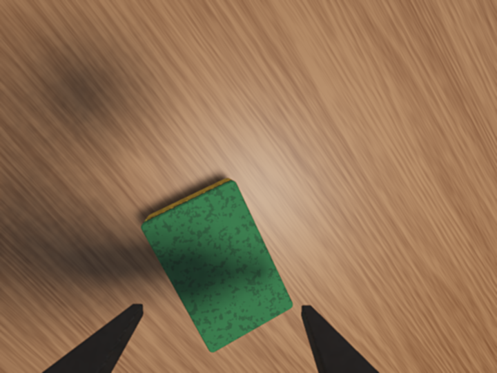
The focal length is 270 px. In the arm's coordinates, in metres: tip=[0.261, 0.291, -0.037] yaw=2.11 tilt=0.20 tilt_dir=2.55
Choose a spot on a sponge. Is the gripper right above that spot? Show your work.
Sponge: pixel (217, 263)
Where the gripper would land: (216, 279)
Offset right in the image ≈ 0.002 m
Offset up in the image ≈ 0.011 m
Image right, in the arm's axes = (cos(yaw), sin(yaw)) = (cos(2.11), sin(2.11)) = (-0.513, 0.858)
Image up, in the arm's axes = (-sin(yaw), cos(yaw)) = (-0.858, -0.513)
Move = offset right × image right + offset up × image up = 0.002 × (-0.513, 0.858) + 0.011 × (-0.858, -0.513) = (-0.010, -0.004) m
New position = tip + move = (0.261, 0.291) + (-0.010, -0.004) = (0.251, 0.287) m
Distance to move = √((-0.010)² + (-0.004)²) = 0.011 m
Lined up (within 0.02 m)? 0.011 < 0.02, so yes
